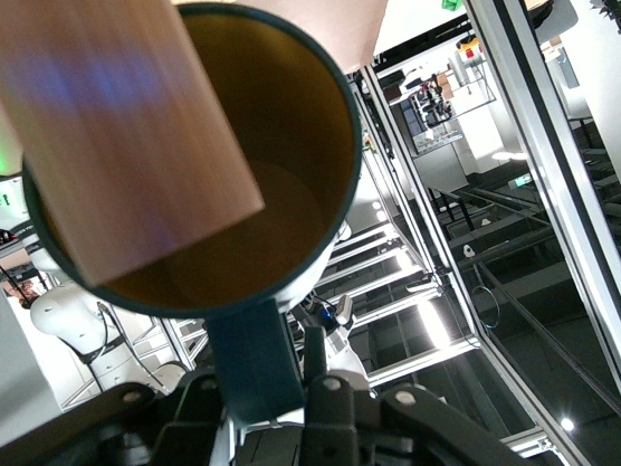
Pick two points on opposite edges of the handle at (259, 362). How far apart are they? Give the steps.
Physical size ≈ 2.0 cm
Opposite edges: (218, 375), (295, 352)
Size in the image = √((295 − 218)² + (375 − 352)²) = 80 px
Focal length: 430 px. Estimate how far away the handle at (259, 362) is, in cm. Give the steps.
Distance from the camera = focal length × physical size / size in the image = 430 × 2.0 / 80 = 10.8 cm
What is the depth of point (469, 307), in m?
1.633
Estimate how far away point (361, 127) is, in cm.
11.2
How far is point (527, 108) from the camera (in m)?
0.455
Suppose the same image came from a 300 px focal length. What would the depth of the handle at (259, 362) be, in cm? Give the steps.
Distance from the camera = focal length × physical size / size in the image = 300 × 2.0 / 80 = 7.5 cm
